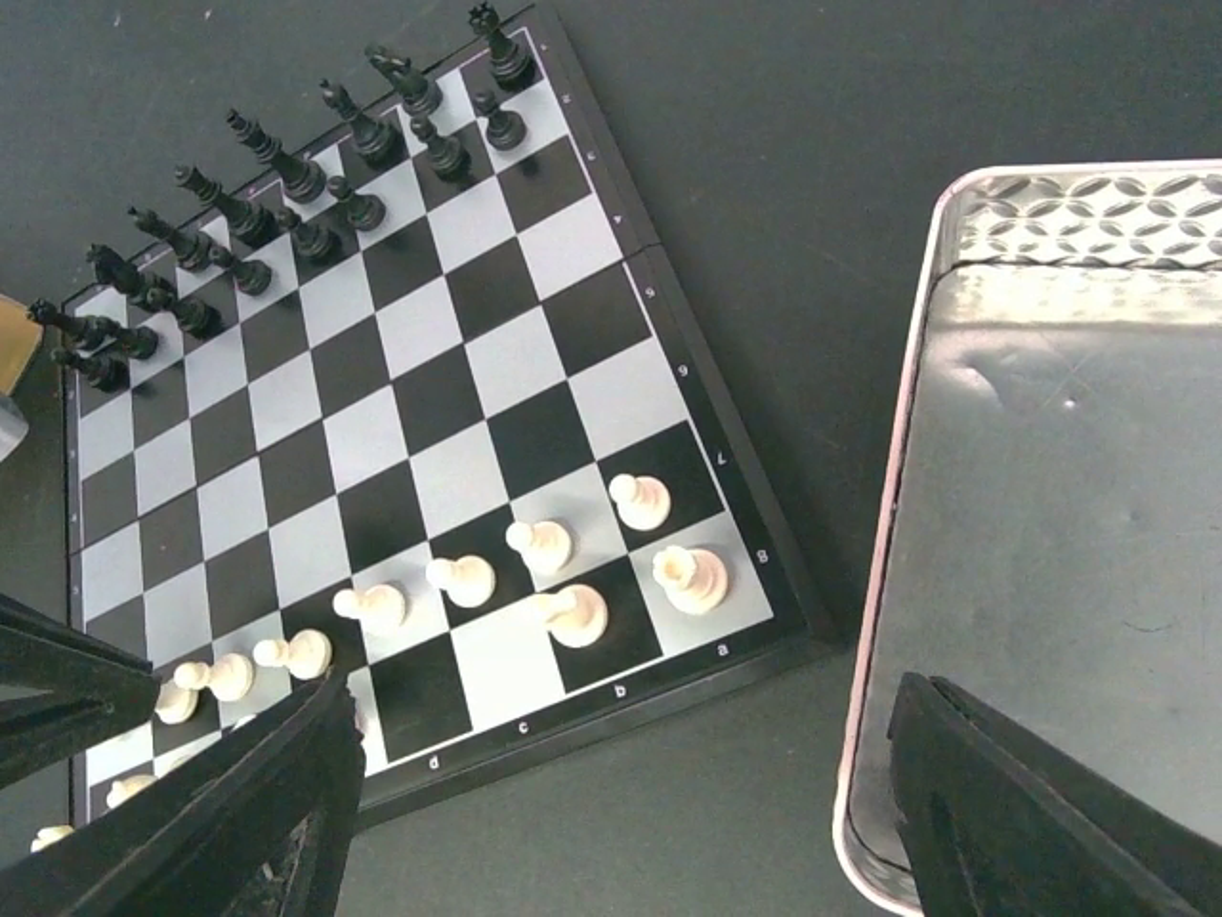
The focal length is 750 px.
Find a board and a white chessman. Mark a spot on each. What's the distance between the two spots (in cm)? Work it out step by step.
Board: pixel (499, 354), depth ≈ 26.0 cm
White chessman: pixel (302, 654), depth ≈ 24.2 cm
Difference across the image ≈ 11.7 cm
Depth difference = 26.0 - 24.2 = 1.8 cm
Straight-line distance = √(difference across the image² + depth difference²) = √(11.7² + 1.8²) = 11.8 cm
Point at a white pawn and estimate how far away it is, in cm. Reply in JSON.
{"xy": [642, 497], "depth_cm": 21.0}
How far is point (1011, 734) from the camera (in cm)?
7.3
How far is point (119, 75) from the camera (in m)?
0.441
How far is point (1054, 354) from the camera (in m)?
0.209
